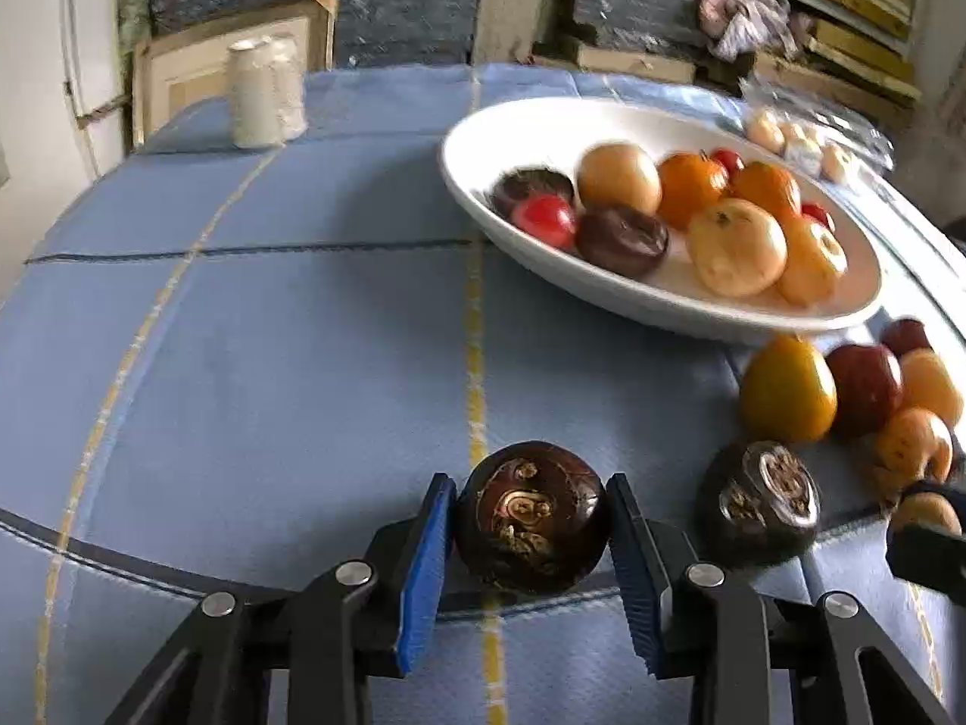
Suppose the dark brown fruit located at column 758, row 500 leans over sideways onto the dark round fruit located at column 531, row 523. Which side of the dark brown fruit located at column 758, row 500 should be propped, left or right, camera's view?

left

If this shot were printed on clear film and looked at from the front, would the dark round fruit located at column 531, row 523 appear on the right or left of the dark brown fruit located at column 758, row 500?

left

